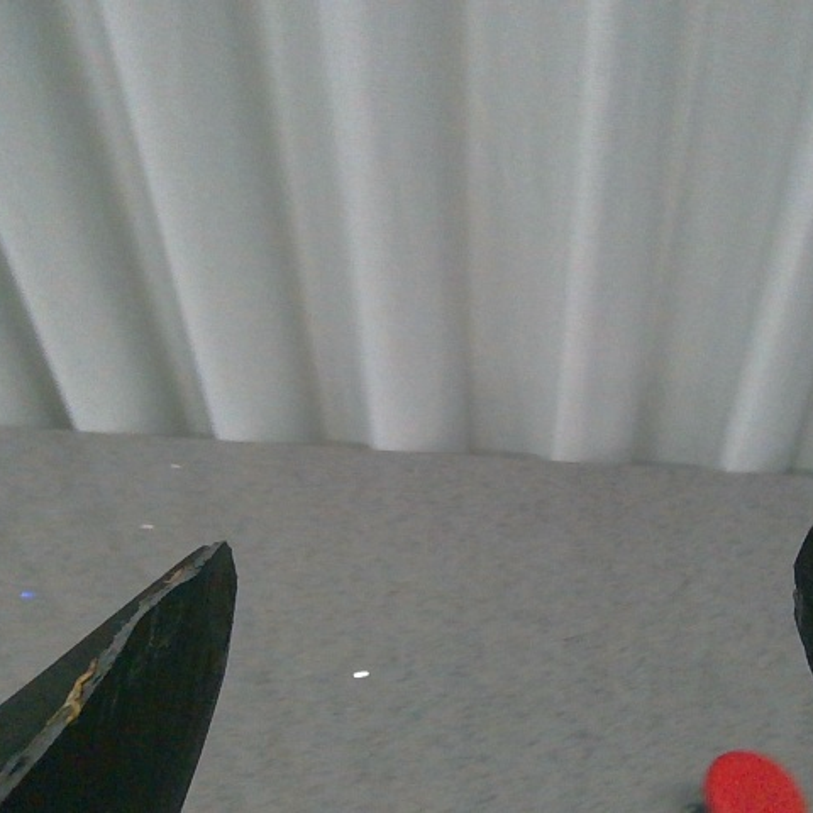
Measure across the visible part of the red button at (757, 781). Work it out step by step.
Real size ≈ 3.4 cm
Edge pixels: (705, 781), (793, 781)
Apparent size = 793 - 705 = 88 px
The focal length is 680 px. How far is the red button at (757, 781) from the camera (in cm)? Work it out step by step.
Distance from the camera = focal length * real size / apparent size = 680 * 3.4 / 88 = 26.3 cm
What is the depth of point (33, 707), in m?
0.066
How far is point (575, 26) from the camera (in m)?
0.430
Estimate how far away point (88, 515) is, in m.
0.572
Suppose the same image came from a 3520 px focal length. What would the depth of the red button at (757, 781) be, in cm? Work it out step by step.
Distance from the camera = focal length * real size / apparent size = 3520 * 3.4 / 88 = 136.0 cm
